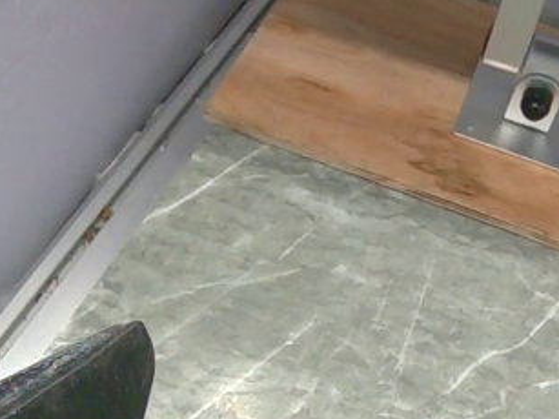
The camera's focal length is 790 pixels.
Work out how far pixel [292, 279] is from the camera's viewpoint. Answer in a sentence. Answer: It's 0.513m away.
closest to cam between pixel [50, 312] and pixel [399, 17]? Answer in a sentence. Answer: It looks like pixel [50, 312] is nearer.
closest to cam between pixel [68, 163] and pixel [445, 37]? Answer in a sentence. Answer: Pixel [68, 163] is nearer.
